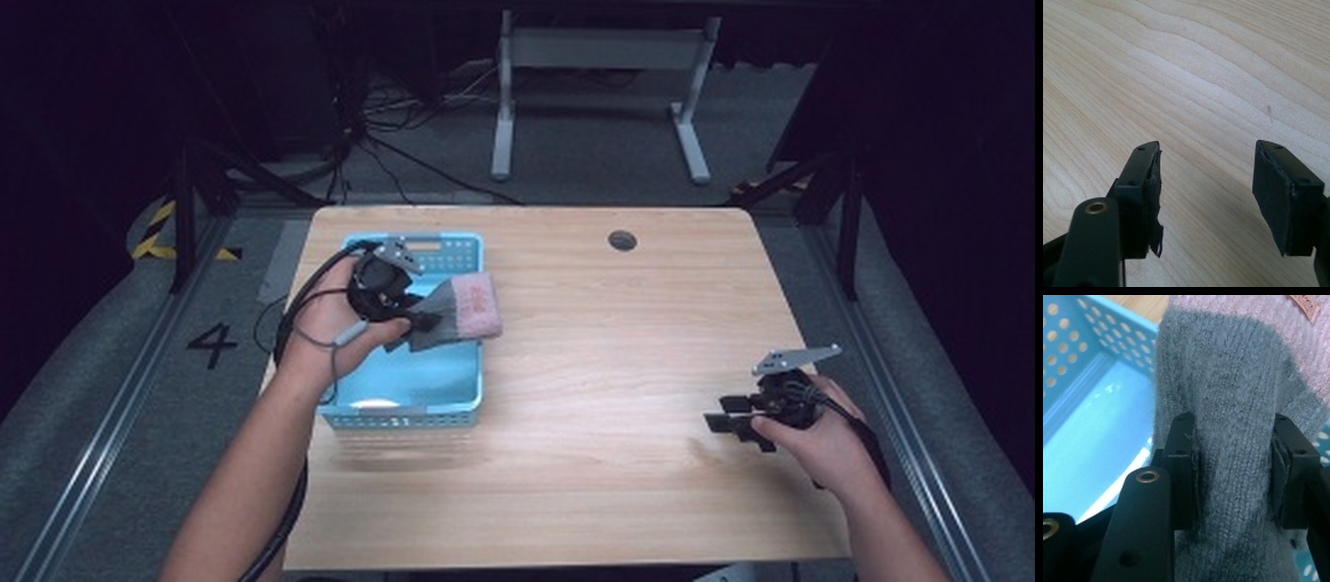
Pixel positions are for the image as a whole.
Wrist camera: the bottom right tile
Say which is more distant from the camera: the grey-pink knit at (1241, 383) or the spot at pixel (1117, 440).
spot at pixel (1117, 440)
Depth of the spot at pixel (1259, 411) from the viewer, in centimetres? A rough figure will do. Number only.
9
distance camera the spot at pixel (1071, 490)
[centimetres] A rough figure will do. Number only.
25
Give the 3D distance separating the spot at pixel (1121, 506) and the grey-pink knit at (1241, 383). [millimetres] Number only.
56
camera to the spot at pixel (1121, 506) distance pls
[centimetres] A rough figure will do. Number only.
7
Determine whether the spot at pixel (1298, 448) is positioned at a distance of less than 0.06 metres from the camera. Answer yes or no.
No
